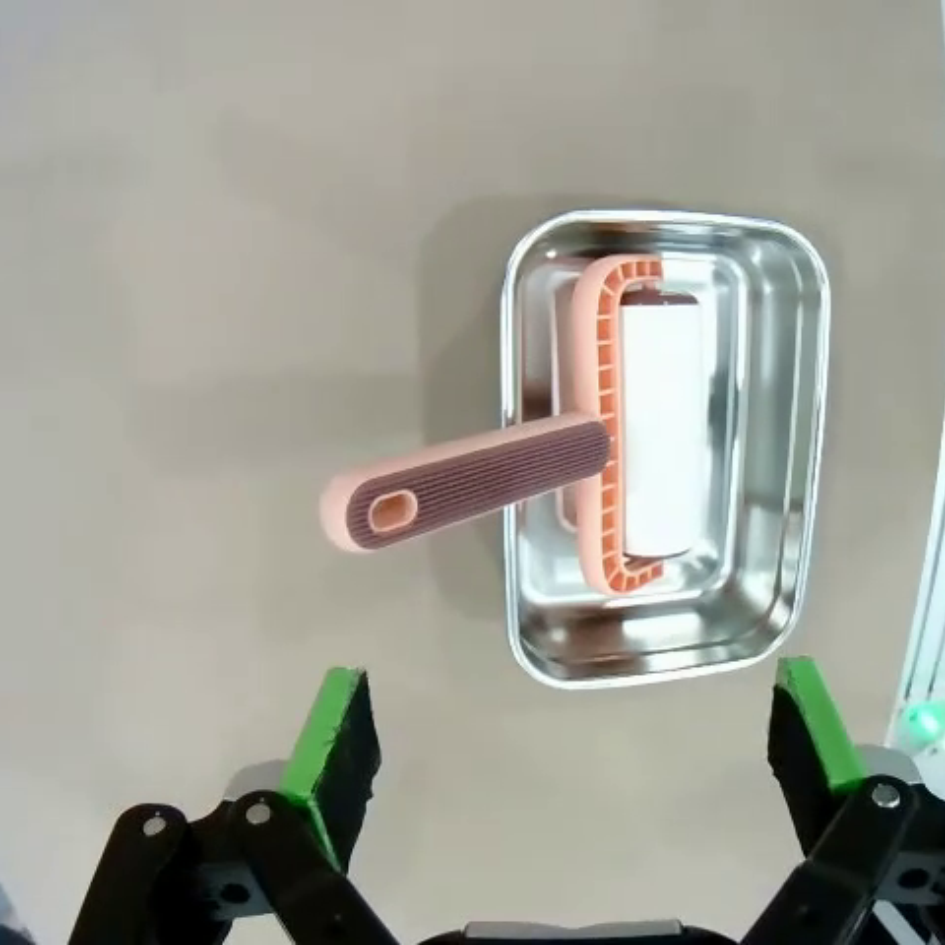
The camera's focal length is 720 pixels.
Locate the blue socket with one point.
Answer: I don't see the blue socket anywhere in the frame.
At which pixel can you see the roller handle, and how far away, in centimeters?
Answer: (467, 483), 21 centimetres
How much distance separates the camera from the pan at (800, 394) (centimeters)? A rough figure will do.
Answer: The image puts the pan at (800, 394) at a depth of 28 centimetres.
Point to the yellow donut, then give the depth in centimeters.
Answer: I don't see a yellow donut.
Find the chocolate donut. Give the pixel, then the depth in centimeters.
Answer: I can't spot any chocolate donut.
